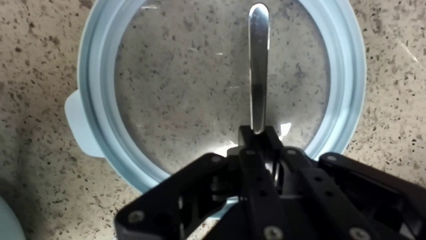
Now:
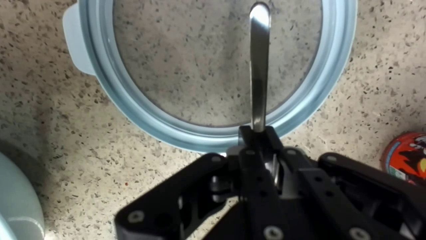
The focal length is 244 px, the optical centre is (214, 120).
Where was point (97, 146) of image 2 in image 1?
[101, 193]
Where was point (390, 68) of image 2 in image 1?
[413, 141]
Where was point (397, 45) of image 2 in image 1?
[420, 118]
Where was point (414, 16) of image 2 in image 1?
out of view
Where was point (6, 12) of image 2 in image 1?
[35, 50]
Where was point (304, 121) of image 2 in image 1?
hidden
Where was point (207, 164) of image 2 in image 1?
on the gripper
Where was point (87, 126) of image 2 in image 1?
[95, 171]
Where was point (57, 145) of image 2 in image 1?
[59, 188]
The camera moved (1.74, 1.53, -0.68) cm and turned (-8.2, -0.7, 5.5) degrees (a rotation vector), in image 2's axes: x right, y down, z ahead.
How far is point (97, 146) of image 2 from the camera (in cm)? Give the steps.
Same point in image 1: (101, 193)
Lens distortion: small
Corrected for the turn = (101, 193) rotated by (8.2, 0.7, -5.5) degrees = (114, 166)
Shift in y = 166 - 146 = 20 px
Pixels from centre = 166 - 120 = 46 px
Depth = (focal length * move down - pixels from centre * move ahead) / shift = (244 * 1.53 - 46 * (-0.68)) / 20 = (373.32 - (-31.28)) / 20 = 404.6 / 20 = 20.2 cm
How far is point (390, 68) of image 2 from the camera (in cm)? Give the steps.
Same point in image 1: (413, 141)
Lens distortion: small
Corrected for the turn = (413, 141) rotated by (8.2, 0.7, -5.5) degrees = (418, 87)
Shift in x = 418 - 390 = 28 px
Pixels from centre = 418 - 214 = 204 px
Depth = (focal length * move right - pixels from centre * move ahead) / shift = (244 * 1.74 - 204 * (-0.68)) / 28 = (424.56 - (-138.72)) / 28 = 563.28 / 28 = 20.1 cm
